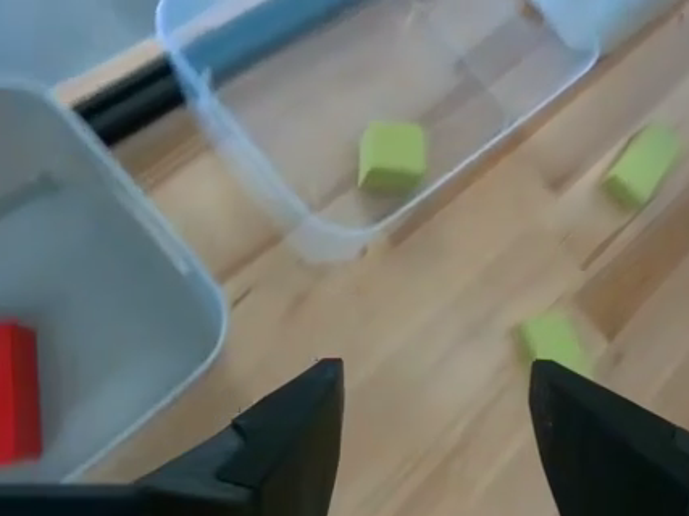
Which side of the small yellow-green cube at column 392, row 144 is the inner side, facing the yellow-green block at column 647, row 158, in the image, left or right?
right
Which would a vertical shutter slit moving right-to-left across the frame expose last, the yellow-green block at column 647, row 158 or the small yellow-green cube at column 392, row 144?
the small yellow-green cube
